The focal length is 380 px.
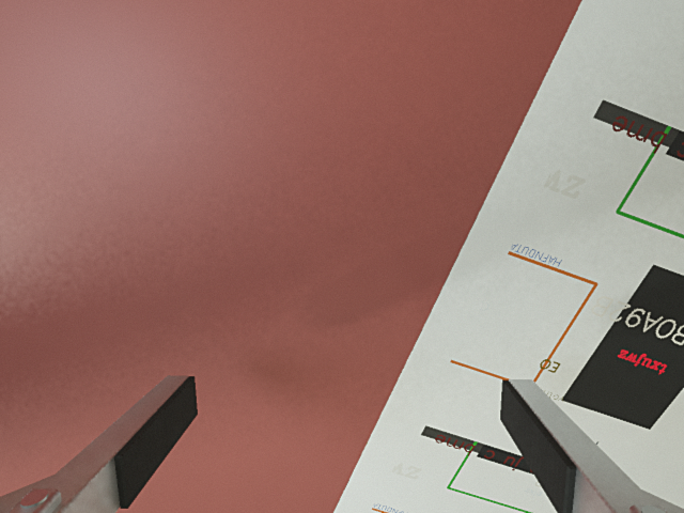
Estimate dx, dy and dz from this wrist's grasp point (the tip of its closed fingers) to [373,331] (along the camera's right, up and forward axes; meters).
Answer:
(0.012, 0.019, 0.025)

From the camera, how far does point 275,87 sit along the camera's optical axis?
0.13 m

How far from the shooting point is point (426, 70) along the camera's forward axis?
129mm

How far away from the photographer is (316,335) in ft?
0.54

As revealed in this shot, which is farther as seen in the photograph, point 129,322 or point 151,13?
point 129,322

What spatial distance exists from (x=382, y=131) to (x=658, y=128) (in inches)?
3.72

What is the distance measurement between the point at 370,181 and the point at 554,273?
0.08 metres

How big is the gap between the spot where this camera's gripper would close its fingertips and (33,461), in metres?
0.18

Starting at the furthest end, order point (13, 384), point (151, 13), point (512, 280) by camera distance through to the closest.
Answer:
point (13, 384) > point (512, 280) > point (151, 13)

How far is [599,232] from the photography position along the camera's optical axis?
0.14 m

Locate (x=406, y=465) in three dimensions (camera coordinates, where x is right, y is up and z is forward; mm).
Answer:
(32, -102, 187)

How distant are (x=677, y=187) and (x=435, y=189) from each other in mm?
86

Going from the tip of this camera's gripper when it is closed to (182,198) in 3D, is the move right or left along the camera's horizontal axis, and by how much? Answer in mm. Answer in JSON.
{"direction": "left", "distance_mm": 63}

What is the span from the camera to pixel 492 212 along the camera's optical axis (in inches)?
5.67

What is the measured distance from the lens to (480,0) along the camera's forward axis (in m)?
0.12

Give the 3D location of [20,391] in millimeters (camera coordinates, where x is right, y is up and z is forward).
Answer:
(-153, -64, 183)

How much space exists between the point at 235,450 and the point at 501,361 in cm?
13.3

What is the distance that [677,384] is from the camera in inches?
6.51

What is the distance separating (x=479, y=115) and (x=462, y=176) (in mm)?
21

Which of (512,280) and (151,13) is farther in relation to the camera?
(512,280)

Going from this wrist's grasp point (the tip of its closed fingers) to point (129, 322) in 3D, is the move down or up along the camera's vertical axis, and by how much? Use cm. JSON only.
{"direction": "up", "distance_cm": 2.2}

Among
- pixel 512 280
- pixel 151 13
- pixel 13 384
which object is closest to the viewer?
pixel 151 13

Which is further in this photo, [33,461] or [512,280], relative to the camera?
[33,461]

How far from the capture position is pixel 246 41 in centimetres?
12.9

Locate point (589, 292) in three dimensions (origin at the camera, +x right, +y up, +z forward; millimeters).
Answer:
(98, -14, 153)

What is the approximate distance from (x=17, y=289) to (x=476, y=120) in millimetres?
197

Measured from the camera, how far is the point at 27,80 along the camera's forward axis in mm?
136
